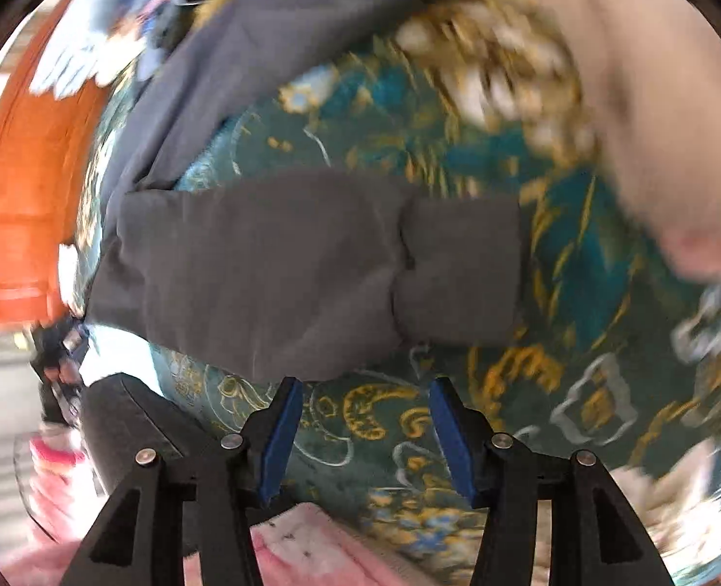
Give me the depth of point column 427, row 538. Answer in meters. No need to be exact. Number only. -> 0.18
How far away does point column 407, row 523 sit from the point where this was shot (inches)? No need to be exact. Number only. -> 8
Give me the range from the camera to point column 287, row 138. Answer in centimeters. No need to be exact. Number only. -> 25
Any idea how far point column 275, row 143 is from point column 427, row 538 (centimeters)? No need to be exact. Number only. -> 38
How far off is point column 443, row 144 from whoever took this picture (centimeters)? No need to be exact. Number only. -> 18
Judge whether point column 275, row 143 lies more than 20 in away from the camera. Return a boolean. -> False
